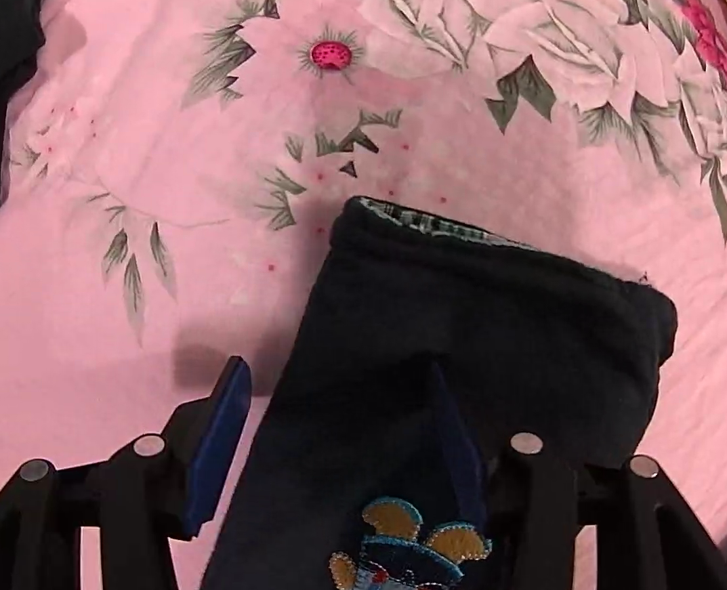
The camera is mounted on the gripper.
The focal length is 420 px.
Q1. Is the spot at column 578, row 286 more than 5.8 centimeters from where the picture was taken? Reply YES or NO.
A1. YES

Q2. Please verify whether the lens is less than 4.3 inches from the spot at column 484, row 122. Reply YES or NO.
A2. NO

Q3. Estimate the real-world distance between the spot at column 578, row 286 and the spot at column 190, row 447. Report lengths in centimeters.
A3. 11.8 centimeters

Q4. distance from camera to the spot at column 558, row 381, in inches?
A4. 4.8 inches

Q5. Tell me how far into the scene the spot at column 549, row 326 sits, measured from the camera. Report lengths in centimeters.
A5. 12.4 centimeters

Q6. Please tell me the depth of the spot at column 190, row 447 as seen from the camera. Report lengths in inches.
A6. 3.1 inches

